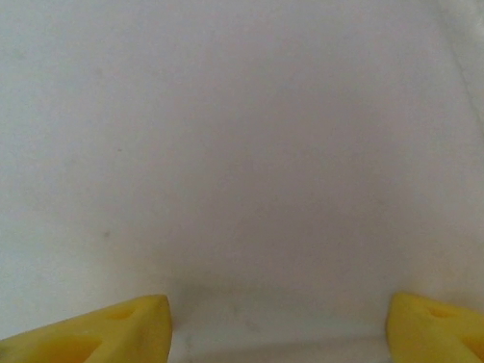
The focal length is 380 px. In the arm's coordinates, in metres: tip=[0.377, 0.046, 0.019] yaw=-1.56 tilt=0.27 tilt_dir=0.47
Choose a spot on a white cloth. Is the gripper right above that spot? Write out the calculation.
White cloth: pixel (279, 135)
Going straight down, the gripper lands at: (280, 307)
Offset right in the picture ≈ -0.001 m
Offset up in the picture ≈ 0.044 m
Picture right, in the arm's axes = (cos(yaw), sin(yaw)) = (cos(-1.56), sin(-1.56)) = (0.011, -1.000)
Picture up, in the arm's axes = (-sin(yaw), cos(yaw)) = (1.000, 0.011)
Move = offset right · picture right + offset up · picture up = -0.001 · (0.011, -1.000) + 0.044 · (1.000, 0.011) = (0.044, 0.001) m
Goal = tip + move = (0.377, 0.046) + (0.044, 0.001) = (0.421, 0.047) m
Distance to move = √(0.044² + 0.001²) = 0.044 m
Lined up (within 0.02 m)? 0.044 ≥ 0.02, so no
